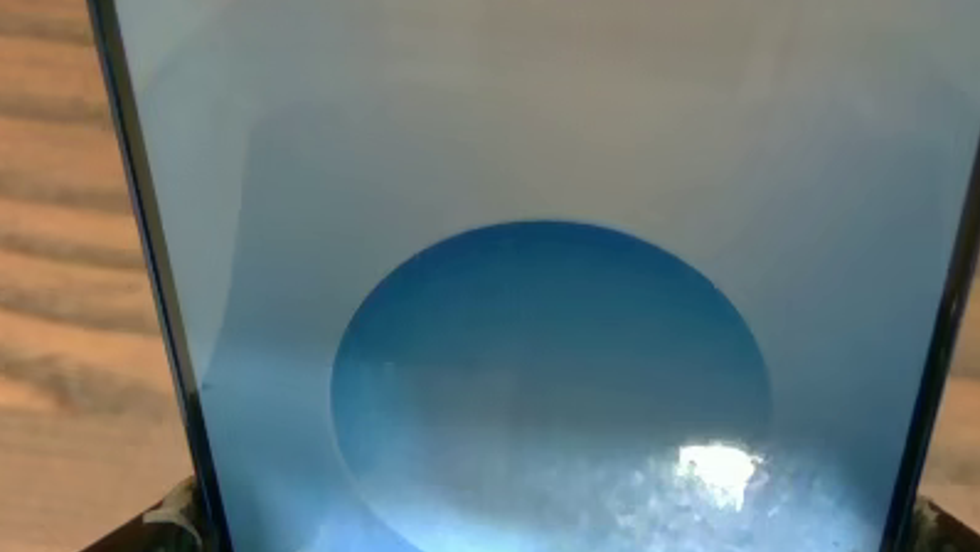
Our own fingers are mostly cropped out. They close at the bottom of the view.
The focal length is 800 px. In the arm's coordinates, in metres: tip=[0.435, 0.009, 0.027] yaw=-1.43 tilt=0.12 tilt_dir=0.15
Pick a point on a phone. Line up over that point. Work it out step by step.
Phone: at (565, 124)
Where the gripper would land: (554, 542)
Error right in the image ≈ 0.001 m
Error up in the image ≈ 0.051 m
Image right, in the arm's axes = (cos(yaw), sin(yaw)) = (cos(-1.43), sin(-1.43)) = (0.140, -0.990)
Image up, in the arm's axes = (-sin(yaw), cos(yaw)) = (0.990, 0.140)
Move = error right × image right + error up × image up = 0.001 × (0.140, -0.990) + 0.051 × (0.990, 0.140) = (0.051, 0.006) m
Target = tip + move = (0.435, 0.009) + (0.051, 0.006) = (0.486, 0.015) m
Distance to move = √(0.051² + 0.006²) = 0.051 m
Lined up to begin with (within 0.02 m)? 0.051 ≥ 0.02, so no
